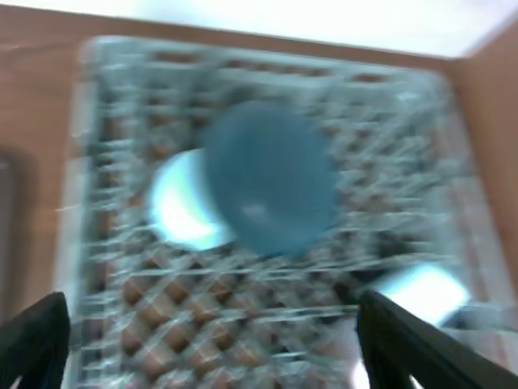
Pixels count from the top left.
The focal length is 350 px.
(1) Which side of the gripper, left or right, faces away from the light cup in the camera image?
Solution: left
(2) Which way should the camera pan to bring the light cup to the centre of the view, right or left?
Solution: right
